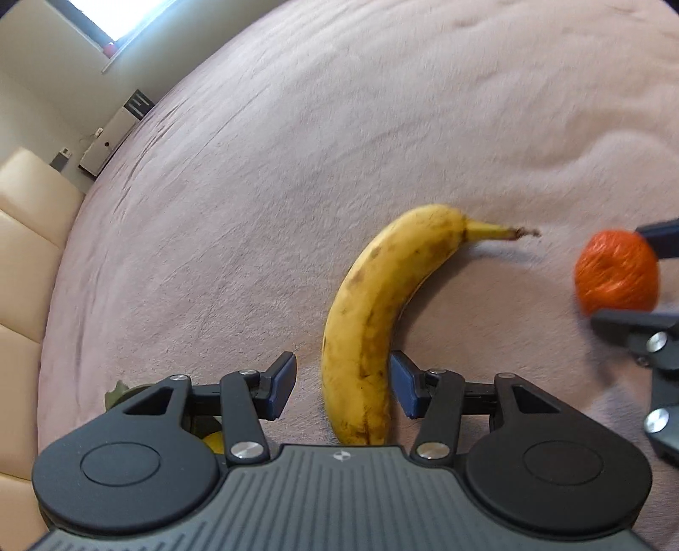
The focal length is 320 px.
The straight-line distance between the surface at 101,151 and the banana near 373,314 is 199.3 cm.
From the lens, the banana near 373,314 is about 14.8 cm away.
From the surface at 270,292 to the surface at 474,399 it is 18.3 cm.
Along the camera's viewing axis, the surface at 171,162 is 51.8 cm out.
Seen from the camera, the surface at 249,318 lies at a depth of 24.1 cm.
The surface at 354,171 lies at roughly 25.1 cm from the camera.
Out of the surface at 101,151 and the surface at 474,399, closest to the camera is the surface at 474,399.
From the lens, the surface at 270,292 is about 24.1 cm away.
